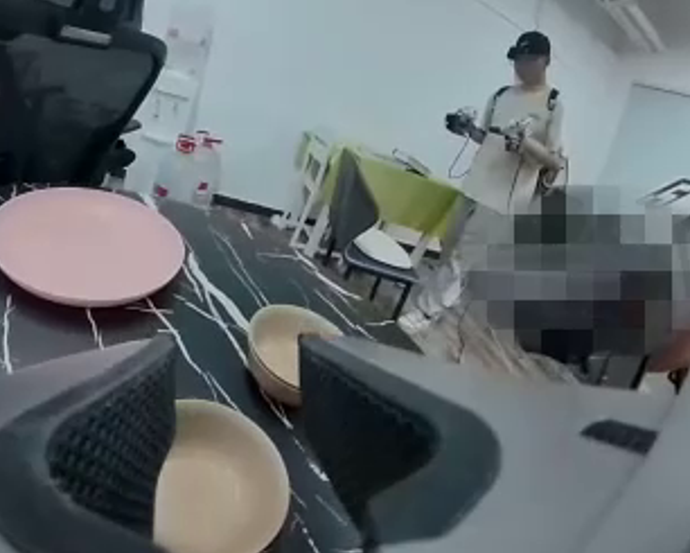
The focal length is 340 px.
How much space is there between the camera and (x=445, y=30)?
2.17 meters

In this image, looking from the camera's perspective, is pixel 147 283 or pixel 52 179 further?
pixel 52 179

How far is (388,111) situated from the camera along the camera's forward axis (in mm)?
2359

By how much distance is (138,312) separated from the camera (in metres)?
0.33

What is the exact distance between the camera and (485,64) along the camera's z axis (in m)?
2.45

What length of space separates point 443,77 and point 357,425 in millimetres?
2843

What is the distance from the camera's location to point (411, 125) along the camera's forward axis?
2488 millimetres

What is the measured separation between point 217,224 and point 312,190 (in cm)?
152.6

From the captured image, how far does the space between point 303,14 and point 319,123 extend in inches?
29.45

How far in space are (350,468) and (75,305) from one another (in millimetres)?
339

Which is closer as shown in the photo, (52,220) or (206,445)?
(206,445)

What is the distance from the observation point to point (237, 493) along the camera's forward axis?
0.24 m

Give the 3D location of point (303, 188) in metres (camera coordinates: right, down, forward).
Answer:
(-0.267, -0.589, 2.268)

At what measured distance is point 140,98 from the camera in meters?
0.56

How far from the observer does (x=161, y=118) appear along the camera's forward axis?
5.256ft

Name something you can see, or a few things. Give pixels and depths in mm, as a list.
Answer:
- pink plate (86, 242): 354 mm

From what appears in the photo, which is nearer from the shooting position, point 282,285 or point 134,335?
point 134,335

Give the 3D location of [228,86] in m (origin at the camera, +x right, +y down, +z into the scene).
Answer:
(-0.692, -1.194, 1.838)
